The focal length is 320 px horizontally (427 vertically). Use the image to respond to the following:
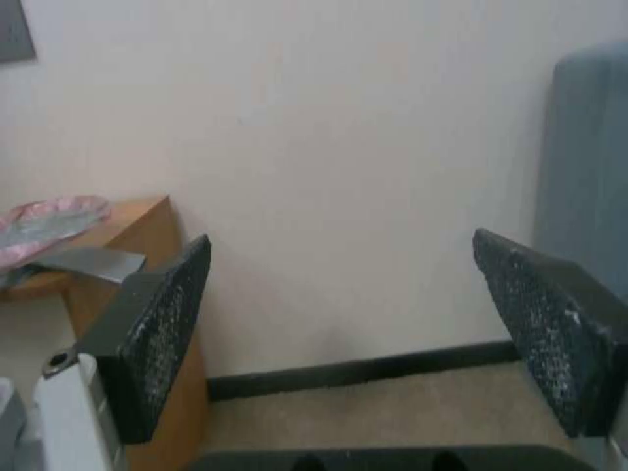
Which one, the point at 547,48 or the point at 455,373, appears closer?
the point at 547,48

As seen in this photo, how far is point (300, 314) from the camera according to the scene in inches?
32.52

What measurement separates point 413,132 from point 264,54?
34.2cm

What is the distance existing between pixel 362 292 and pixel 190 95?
52.8 centimetres

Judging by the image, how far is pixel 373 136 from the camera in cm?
70.3

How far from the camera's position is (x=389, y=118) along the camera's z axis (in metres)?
0.691

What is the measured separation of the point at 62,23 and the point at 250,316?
24.28 inches

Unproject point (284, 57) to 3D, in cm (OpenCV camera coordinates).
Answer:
(-6.0, -27.7, 65.4)

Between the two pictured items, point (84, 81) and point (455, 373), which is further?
point (455, 373)

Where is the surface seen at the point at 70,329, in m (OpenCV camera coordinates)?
(-0.335, 0.096, 0.432)

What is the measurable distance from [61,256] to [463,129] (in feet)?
2.489

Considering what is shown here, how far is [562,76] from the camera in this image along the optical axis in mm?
627

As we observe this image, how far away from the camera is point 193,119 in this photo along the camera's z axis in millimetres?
684

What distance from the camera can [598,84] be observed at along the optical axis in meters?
0.581

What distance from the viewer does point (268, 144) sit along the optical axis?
70.3 cm

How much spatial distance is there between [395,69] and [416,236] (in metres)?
0.295

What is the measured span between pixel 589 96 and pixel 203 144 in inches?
30.56

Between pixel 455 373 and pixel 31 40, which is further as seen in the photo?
pixel 455 373

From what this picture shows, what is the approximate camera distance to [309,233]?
30.09 inches

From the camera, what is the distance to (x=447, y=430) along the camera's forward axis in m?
0.744

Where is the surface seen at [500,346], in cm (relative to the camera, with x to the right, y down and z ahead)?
(50.9, 22.6, 86.0)
